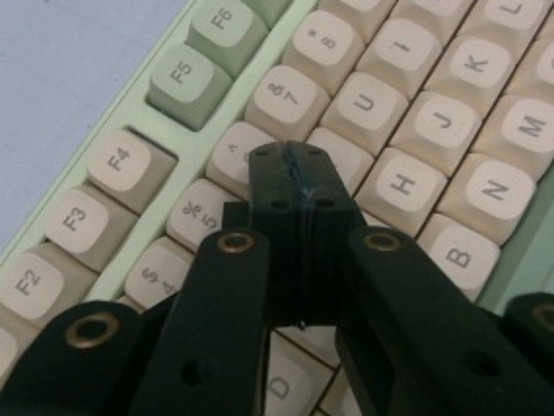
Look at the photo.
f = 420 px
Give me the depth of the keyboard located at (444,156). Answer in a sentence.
The distance between the lens and the keyboard located at (444,156) is 10.6 cm.
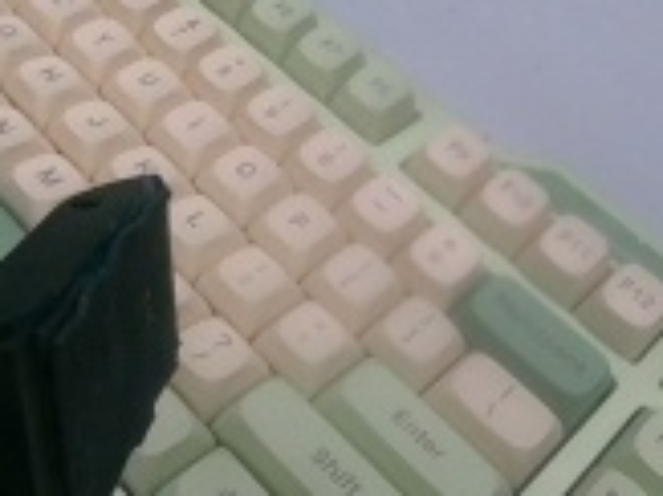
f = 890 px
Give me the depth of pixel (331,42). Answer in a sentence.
The distance between the lens and pixel (331,42) is 24.1 cm.
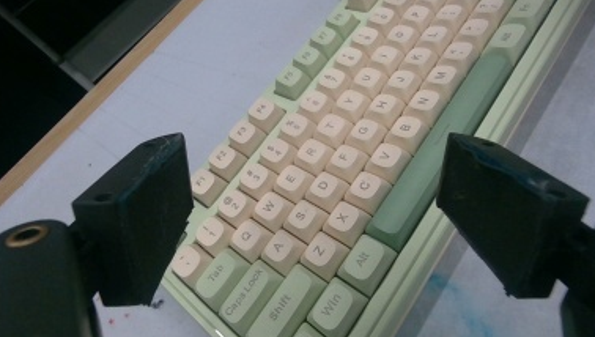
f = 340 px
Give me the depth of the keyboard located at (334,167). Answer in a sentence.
The distance between the lens and the keyboard located at (334,167) is 17.7 cm.
